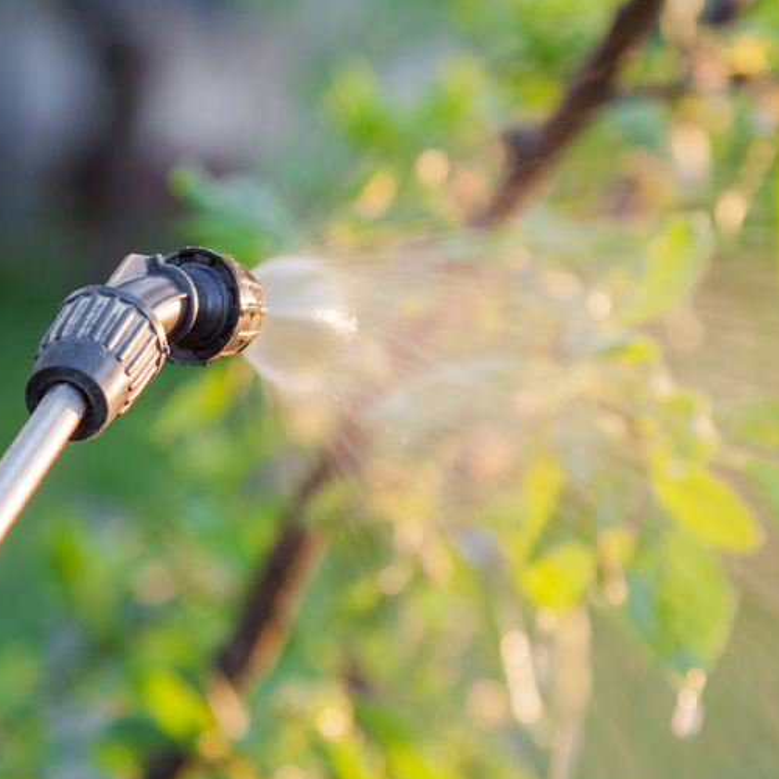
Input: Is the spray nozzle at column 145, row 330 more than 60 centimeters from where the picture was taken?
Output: No
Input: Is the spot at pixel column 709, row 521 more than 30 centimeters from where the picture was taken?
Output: Yes
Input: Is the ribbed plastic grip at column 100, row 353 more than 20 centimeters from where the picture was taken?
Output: Yes
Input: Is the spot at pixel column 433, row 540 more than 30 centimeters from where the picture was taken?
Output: Yes
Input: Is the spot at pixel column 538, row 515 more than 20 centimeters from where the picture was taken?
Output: Yes
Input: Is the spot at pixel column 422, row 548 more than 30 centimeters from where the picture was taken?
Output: Yes
